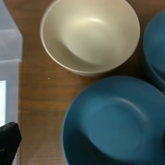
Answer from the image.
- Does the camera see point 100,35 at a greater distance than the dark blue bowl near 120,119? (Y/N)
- Y
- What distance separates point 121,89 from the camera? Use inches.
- Roughly 10 in
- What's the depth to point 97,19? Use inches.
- Roughly 12 in
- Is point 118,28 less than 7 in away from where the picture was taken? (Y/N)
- N
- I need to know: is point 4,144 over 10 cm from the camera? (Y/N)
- N
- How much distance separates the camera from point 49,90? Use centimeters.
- Roughly 29 cm
